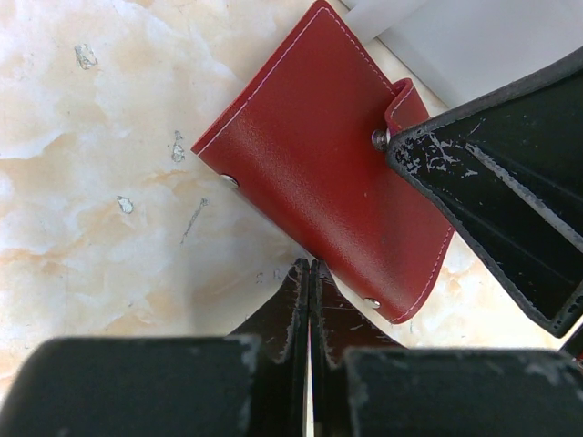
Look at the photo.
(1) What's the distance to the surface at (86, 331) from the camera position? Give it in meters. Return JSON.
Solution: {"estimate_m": 0.123}
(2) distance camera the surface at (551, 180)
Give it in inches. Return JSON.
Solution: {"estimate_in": 3.7}
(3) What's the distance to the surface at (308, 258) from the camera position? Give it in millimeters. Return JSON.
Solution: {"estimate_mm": 155}
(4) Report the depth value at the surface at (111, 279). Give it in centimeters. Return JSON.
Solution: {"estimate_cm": 12.7}
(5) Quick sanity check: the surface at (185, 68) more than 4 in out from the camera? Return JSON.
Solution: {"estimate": true}
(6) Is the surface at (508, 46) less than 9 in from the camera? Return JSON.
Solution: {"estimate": true}
